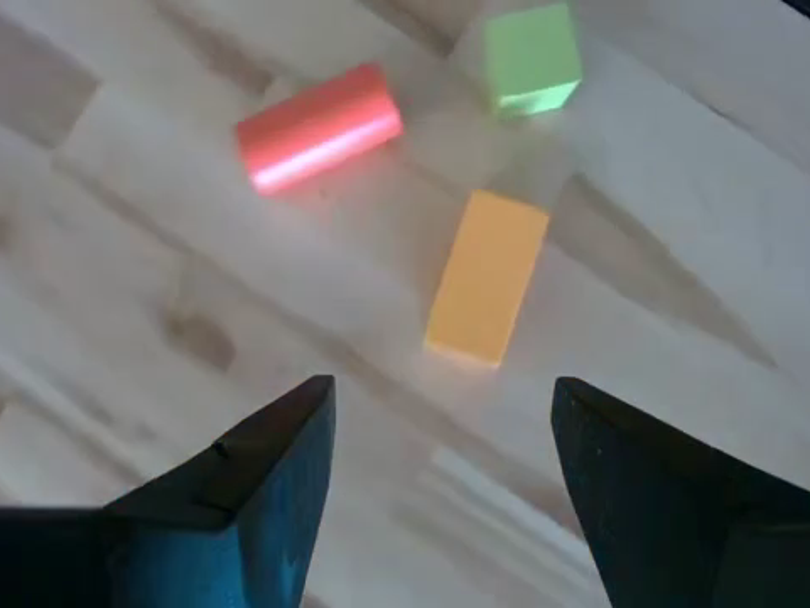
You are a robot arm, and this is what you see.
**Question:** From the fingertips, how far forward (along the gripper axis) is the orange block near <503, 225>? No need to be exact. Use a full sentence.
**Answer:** The gripper's remaining advance to be level with the orange block near <503, 225> is 4 in.

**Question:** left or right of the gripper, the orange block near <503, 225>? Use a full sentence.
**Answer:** Relative to the gripper, the orange block near <503, 225> is on the right.

